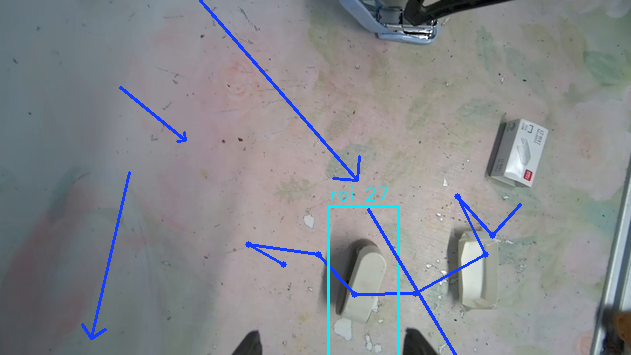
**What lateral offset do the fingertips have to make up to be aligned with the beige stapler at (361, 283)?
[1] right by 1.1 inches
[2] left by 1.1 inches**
[1]

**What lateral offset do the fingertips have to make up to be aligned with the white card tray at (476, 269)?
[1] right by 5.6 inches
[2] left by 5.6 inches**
[1]

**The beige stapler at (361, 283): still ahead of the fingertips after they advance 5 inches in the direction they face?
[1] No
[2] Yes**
[1]

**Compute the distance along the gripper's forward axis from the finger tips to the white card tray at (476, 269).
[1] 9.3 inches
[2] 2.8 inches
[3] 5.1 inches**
[3]

